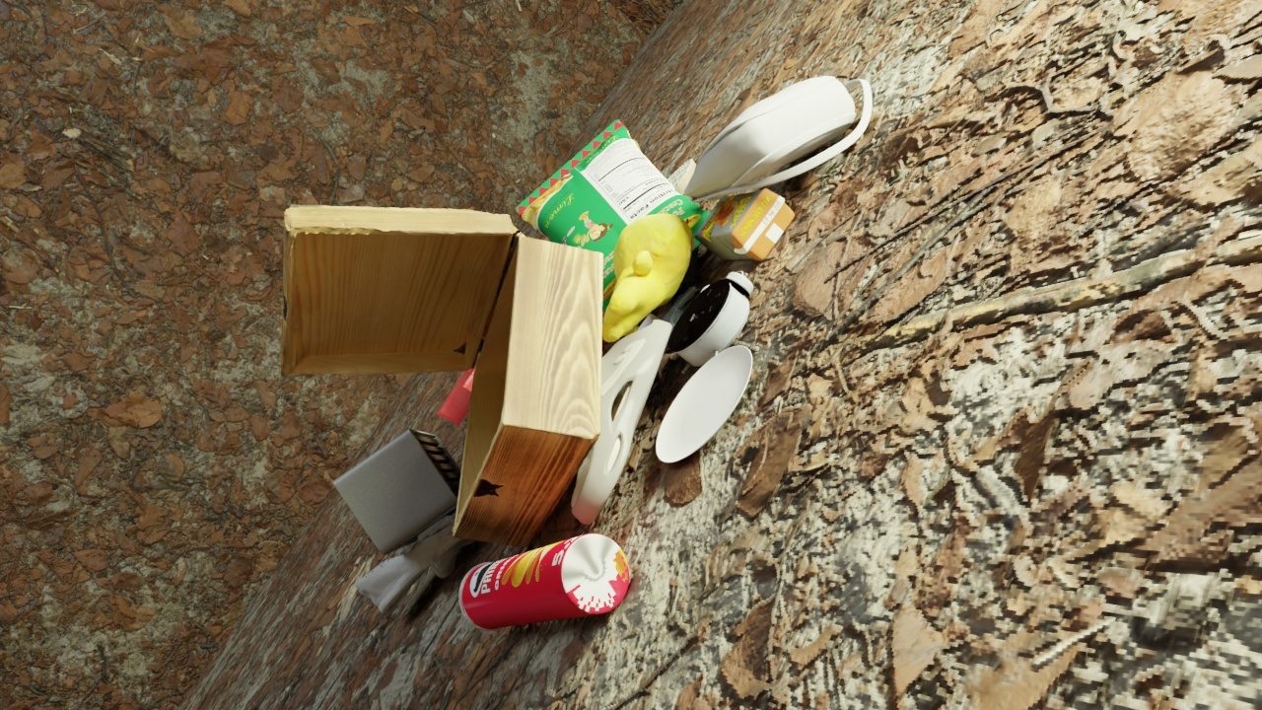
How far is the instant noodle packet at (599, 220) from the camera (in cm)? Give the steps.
Edge pixels: (603, 129), (697, 233)
True size across the view ≈ 19.0 cm
Size in the image = √((697 - 603)² + (233 - 129)²) = 140 px
Focal length ≈ 900 px
Distance from the camera = focal length × true size / size in the image = 900 × 19.0 / 140 = 122.1 cm
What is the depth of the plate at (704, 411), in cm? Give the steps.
Edge pixels: (750, 349), (658, 459)
True size across the view ≈ 13.6 cm
Size in the image = √((750 - 658)² + (459 - 349)²) = 143 px
Distance from the camera = focal length × true size / size in the image = 900 × 13.6 / 143 = 85.6 cm
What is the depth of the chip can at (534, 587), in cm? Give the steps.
Edge pixels: (459, 602), (629, 567)
True size across the view ≈ 16.3 cm
Size in the image = √((629 - 459)² + (602 - 567)²) = 174 px
Distance from the camera = focal length × true size / size in the image = 900 × 16.3 / 174 = 84.3 cm
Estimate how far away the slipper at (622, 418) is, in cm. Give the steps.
Edge pixels: (649, 320), (582, 524)
True size across the view ≈ 23.1 cm
Size in the image = √((649 - 582)² + (524 - 320)²) = 215 px
Distance from the camera = focal length × true size / size in the image = 900 × 23.1 / 215 = 96.7 cm
